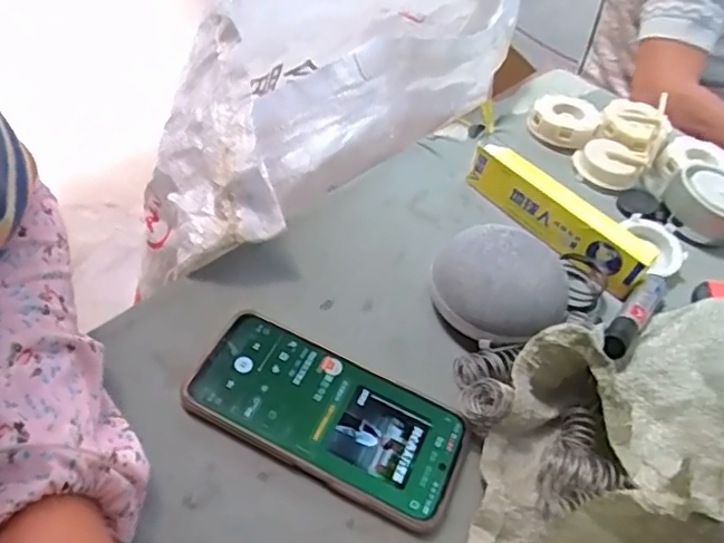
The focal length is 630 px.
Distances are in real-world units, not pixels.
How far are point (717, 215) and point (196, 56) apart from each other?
448 mm

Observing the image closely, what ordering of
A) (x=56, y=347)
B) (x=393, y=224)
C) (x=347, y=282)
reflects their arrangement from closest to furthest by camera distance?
(x=56, y=347)
(x=347, y=282)
(x=393, y=224)

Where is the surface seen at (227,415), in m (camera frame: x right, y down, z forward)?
(-0.080, 0.085, 0.370)

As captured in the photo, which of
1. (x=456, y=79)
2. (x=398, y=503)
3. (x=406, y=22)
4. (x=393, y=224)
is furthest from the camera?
(x=406, y=22)

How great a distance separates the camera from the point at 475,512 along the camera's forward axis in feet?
1.204

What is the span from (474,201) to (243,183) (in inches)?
8.51

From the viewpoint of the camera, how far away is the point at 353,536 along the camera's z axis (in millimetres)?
349

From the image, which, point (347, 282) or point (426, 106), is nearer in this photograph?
point (347, 282)

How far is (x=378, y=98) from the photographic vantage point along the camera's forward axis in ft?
1.943

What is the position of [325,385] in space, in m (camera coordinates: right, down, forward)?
(-0.024, 0.072, 0.399)

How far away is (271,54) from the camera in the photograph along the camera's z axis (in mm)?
636

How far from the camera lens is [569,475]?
1.258ft

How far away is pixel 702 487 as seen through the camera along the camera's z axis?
29.1 centimetres

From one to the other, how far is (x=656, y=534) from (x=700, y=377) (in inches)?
4.45

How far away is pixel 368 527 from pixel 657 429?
0.183 m

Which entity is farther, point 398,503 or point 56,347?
point 398,503

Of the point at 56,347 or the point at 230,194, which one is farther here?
the point at 230,194

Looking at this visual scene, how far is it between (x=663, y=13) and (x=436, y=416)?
0.757 m

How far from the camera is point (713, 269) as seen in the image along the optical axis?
22.03 inches

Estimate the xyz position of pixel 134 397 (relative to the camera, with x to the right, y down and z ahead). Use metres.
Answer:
(-0.138, 0.076, 0.375)

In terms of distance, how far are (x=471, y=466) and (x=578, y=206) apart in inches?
9.68

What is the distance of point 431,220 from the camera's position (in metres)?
0.519

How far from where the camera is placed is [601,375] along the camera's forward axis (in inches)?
14.72
